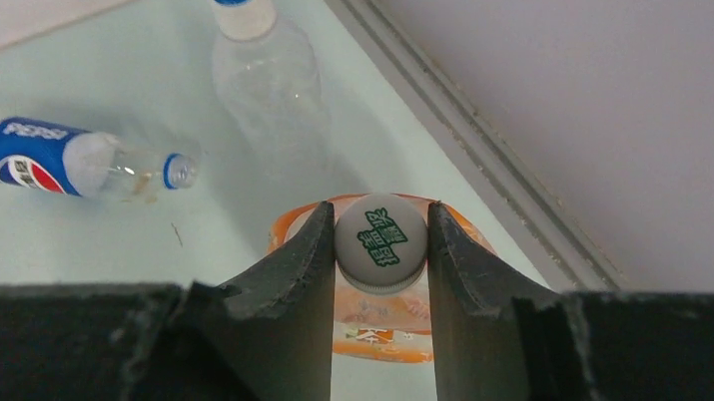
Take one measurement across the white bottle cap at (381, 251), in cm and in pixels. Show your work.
Real size ~ 2.9 cm
Opposite edges: (381, 194), (381, 294)
Size in the image = 294 - 194 = 100 px
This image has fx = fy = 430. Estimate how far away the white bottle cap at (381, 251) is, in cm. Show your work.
Distance from the camera = focal length * real size / size in the image = 430 * 2.9 / 100 = 12.5 cm
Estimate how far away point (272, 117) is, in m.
0.28
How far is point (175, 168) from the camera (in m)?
0.36
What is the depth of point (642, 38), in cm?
27.0
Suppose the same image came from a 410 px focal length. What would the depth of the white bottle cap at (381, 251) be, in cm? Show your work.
Distance from the camera = focal length * real size / size in the image = 410 * 2.9 / 100 = 11.9 cm
